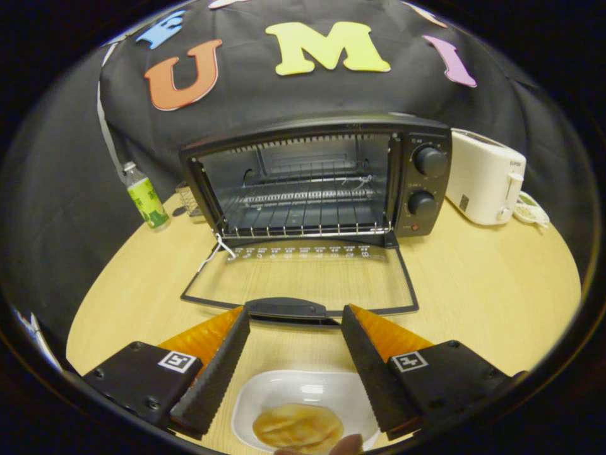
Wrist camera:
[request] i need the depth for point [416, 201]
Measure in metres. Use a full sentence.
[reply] From where the picture was taken, point [416, 201] is about 0.215 m away.
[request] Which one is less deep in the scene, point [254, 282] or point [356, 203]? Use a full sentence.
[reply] Of point [254, 282] and point [356, 203], the one in front from the camera's view is point [254, 282].
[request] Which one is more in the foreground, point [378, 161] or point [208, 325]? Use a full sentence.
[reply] Comparing how far point [378, 161] and point [208, 325] are from the camera, the nearer is point [208, 325].
